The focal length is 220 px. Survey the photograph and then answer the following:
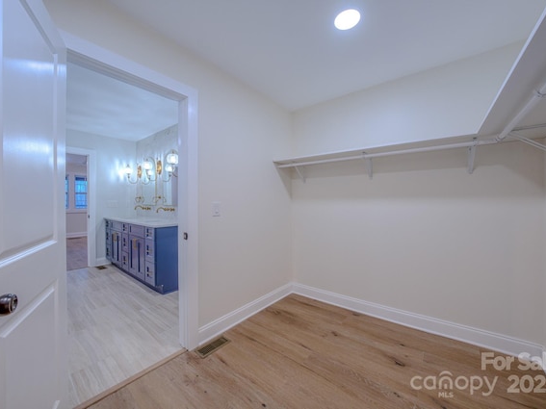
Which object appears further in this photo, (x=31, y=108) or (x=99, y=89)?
(x=99, y=89)

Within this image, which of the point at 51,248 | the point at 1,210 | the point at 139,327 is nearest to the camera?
the point at 1,210

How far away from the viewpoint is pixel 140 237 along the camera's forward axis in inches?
127

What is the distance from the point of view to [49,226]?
1027 millimetres

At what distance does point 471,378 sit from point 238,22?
115 inches

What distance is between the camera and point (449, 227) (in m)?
1.99

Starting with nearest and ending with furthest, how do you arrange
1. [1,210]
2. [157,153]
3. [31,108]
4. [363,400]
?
[1,210] → [31,108] → [363,400] → [157,153]

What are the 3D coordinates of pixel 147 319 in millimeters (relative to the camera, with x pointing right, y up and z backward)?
(-1281, -1179, -2280)

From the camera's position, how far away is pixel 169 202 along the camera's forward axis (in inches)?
153

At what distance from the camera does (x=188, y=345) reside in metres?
1.80

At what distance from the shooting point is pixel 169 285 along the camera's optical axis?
2.99 m

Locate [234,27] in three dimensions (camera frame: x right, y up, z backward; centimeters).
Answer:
(-28, 128, -161)

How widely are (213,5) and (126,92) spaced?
1.95 metres

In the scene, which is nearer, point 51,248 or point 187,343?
point 51,248

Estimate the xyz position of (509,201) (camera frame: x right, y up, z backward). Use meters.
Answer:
(1.86, 0.02, -1.76)

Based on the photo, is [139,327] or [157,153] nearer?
[139,327]

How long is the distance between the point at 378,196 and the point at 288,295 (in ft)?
5.33

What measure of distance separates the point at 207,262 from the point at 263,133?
1523 millimetres

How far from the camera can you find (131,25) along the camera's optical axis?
1.52m

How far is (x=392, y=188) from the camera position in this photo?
2238 mm

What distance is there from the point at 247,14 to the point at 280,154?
1486mm

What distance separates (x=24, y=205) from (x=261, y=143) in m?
1.99

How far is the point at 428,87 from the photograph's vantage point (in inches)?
81.6
